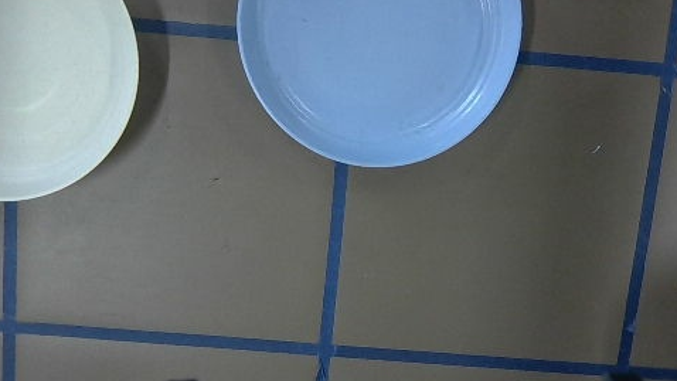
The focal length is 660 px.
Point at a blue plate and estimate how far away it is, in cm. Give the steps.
Position in the image: (381, 6)
Edges: (238, 22), (520, 22)
Span in pixels = 520 - 238 = 282 px
Physical span ≈ 20.2 cm
Distance from the camera = focal length · physical span / span in pixels = 660 · 20.2 / 282 = 47.3 cm
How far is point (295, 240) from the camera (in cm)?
51.0
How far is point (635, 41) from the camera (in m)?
0.49
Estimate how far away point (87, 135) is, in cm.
48.5
